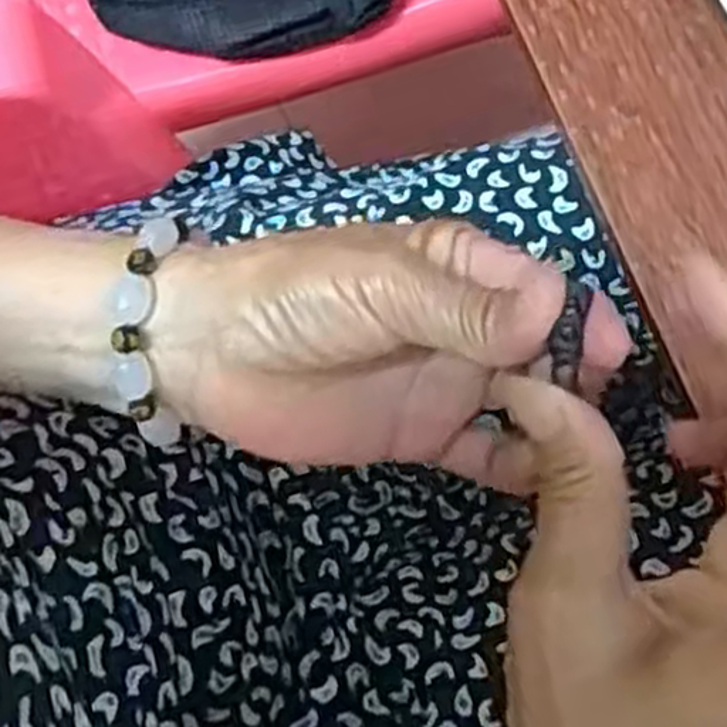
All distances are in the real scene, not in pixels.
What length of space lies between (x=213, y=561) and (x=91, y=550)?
0.053 meters

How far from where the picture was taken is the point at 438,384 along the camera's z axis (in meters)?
0.323

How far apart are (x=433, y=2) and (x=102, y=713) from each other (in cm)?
41.8

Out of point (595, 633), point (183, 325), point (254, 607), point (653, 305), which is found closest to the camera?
point (595, 633)

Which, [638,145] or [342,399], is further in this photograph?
[638,145]

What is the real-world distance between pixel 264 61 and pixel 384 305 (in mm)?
372

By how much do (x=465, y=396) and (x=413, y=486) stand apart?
17.7 cm

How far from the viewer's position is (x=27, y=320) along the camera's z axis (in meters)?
0.319

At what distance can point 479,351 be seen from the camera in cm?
27.2

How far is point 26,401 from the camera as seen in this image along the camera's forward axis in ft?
1.315

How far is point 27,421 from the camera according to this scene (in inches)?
15.51

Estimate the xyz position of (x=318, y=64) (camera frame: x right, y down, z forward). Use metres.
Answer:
(-0.026, -0.177, 0.614)

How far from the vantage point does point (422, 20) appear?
1.979 feet

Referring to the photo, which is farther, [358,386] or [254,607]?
[254,607]

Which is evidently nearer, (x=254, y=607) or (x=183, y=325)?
(x=183, y=325)

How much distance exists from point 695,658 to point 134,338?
0.167 metres

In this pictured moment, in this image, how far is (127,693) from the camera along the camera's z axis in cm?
36.3

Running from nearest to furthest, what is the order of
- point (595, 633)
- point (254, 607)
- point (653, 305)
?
point (595, 633) < point (653, 305) < point (254, 607)

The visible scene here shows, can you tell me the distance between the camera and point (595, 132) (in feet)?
1.198

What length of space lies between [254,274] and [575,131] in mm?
141

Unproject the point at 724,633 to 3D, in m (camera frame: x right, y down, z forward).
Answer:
(0.077, 0.057, 0.225)

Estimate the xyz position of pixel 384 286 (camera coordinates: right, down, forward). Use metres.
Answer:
(0.006, -0.021, 0.280)

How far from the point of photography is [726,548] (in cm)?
23.1
